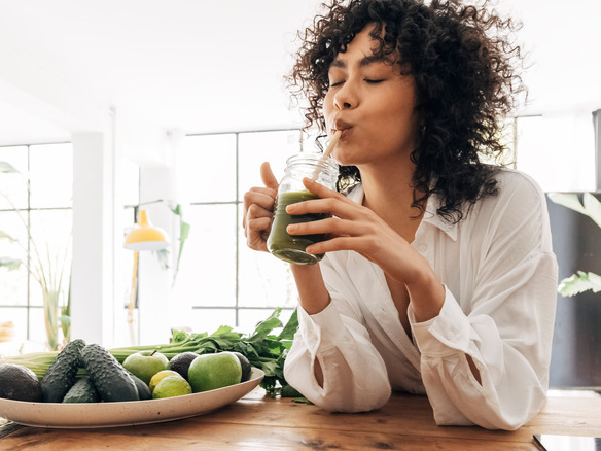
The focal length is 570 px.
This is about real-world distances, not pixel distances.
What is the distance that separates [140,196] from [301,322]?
26.5 ft

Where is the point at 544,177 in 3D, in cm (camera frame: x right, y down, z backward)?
(314, -62, -715)

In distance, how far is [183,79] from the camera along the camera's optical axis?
20.6ft

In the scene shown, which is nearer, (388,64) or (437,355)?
(437,355)

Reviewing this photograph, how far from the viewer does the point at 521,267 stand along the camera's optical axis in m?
1.02

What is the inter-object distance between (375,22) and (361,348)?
74 cm

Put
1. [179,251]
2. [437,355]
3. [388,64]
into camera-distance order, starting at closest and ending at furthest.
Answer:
[437,355] → [388,64] → [179,251]

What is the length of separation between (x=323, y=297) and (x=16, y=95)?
5192 mm

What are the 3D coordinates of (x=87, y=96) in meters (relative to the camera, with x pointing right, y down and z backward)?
(-2.34, -1.43, -6.37)

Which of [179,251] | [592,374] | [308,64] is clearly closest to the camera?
[308,64]

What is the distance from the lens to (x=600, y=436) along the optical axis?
89 cm

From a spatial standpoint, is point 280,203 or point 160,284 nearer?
point 280,203

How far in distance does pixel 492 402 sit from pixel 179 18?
4.55 metres

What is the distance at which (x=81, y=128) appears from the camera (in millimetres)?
6525

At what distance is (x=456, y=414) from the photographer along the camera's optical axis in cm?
96

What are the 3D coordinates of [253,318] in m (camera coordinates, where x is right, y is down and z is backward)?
(-0.71, 1.42, -8.66)

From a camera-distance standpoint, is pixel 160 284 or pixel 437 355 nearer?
pixel 437 355

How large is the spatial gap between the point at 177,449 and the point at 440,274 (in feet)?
2.13

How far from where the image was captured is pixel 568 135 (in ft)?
23.3

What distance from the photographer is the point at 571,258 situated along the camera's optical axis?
610 cm

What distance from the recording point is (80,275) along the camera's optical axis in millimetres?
6569

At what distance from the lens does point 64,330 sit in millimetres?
6669

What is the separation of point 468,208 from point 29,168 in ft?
30.8
